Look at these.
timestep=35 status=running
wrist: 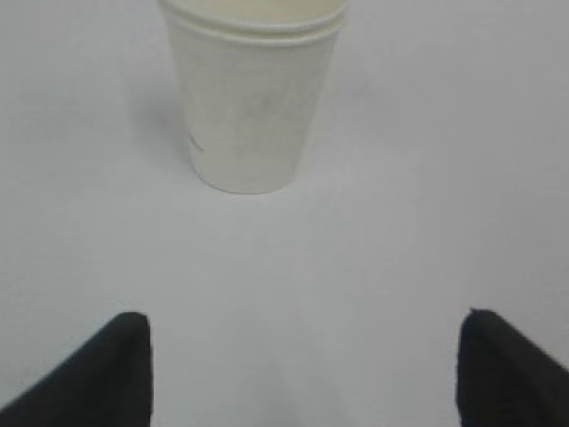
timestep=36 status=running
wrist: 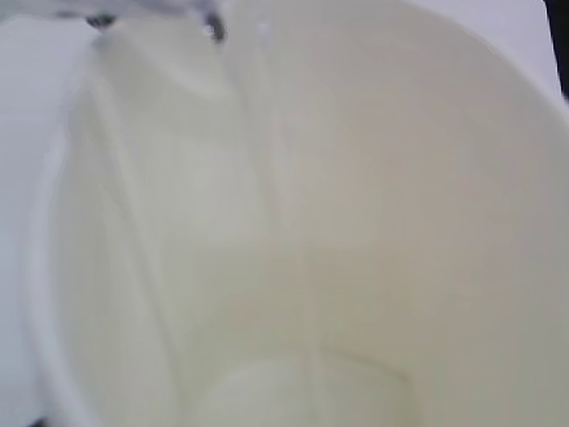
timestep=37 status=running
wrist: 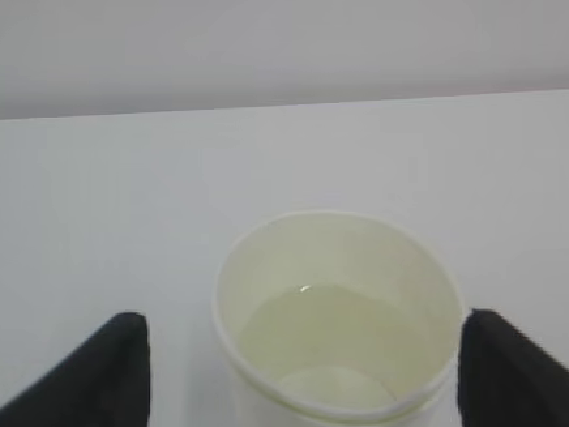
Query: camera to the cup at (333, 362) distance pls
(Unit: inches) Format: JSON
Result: {"value_in": 8.9}
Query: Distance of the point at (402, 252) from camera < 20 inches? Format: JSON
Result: {"value": true}
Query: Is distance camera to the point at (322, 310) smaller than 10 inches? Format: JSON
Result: {"value": true}
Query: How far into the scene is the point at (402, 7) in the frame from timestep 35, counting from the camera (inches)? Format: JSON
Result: {"value_in": 17.7}
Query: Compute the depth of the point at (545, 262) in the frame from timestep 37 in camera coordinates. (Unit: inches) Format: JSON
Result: {"value_in": 12.4}
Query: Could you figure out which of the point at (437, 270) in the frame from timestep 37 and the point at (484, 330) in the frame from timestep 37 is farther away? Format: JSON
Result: {"value": "point at (437, 270) in the frame from timestep 37"}
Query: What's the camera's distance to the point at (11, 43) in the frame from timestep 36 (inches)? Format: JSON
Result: {"value_in": 23.4}
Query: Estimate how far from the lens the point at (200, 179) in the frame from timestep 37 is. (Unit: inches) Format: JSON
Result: {"value_in": 14.7}
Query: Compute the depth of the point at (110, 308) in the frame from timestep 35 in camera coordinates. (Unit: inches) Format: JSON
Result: {"value_in": 9.5}
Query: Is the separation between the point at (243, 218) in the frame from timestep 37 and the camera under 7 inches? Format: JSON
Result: {"value": false}
